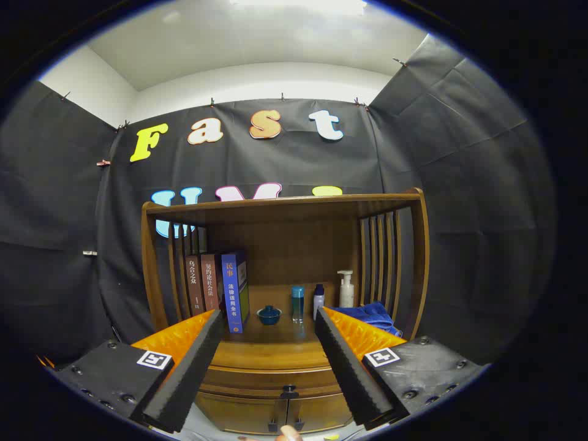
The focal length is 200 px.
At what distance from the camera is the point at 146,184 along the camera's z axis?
3.213ft

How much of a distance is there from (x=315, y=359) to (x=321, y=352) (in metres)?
0.033

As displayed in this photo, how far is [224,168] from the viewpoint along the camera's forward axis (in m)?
1.040

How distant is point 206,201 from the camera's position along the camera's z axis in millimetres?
1008

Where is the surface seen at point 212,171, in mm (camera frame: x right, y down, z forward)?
(-452, -325, 1033)

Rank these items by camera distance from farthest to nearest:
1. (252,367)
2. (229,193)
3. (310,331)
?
(229,193) → (310,331) → (252,367)

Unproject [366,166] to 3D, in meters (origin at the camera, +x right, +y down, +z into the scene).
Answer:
(0.441, -0.366, 1.110)

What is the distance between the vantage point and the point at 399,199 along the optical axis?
345mm

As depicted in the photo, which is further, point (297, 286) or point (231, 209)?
point (297, 286)

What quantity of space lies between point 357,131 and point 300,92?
55.7 centimetres

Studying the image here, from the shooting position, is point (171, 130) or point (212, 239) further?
point (171, 130)

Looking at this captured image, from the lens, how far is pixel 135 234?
0.917 m

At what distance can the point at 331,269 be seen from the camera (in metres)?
0.665

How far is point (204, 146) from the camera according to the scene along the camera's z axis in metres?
1.049

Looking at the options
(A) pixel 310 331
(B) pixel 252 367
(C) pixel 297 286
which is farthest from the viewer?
(C) pixel 297 286

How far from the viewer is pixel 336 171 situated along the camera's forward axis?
3.573 feet

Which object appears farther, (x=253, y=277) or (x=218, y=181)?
(x=218, y=181)

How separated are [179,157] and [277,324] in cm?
114.9

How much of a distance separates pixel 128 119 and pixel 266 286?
74.76 inches

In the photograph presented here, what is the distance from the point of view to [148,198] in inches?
38.16

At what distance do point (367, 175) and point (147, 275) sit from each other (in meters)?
1.160

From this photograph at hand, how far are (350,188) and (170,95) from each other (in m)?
1.690

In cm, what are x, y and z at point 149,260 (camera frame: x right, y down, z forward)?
(-26.4, 8.2, 29.4)
